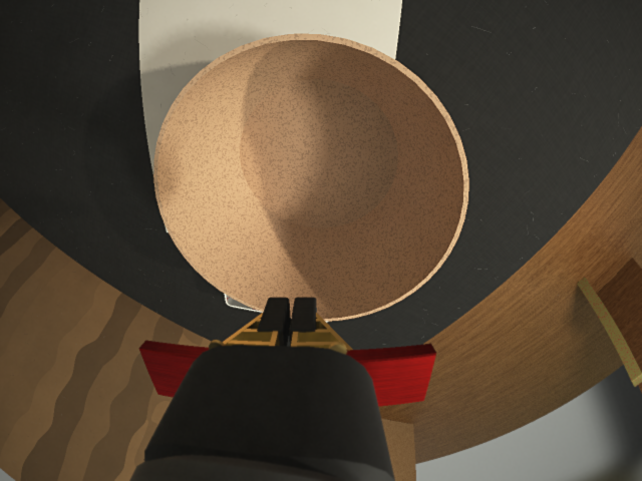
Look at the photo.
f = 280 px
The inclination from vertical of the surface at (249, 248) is 15 deg.
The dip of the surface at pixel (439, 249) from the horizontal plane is 88 deg.
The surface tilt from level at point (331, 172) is 0 deg.
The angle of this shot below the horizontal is 54 deg.
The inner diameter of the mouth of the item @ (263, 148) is 8.2 inches.
